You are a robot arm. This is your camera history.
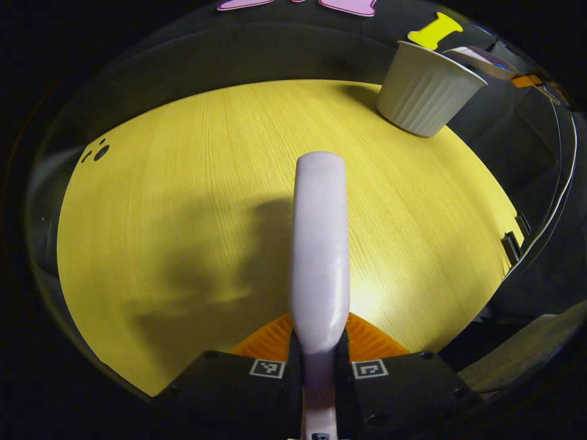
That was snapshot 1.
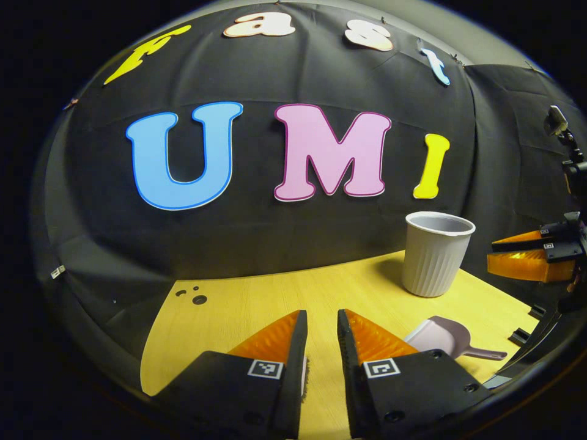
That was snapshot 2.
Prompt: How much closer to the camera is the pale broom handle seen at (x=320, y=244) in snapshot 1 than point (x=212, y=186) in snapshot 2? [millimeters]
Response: 344 millimeters

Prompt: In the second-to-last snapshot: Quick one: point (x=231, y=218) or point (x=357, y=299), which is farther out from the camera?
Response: point (x=231, y=218)

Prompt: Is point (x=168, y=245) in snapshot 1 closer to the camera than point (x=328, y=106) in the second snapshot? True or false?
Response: true

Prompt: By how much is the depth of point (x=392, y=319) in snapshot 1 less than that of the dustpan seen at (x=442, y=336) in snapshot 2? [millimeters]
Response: 115 millimeters

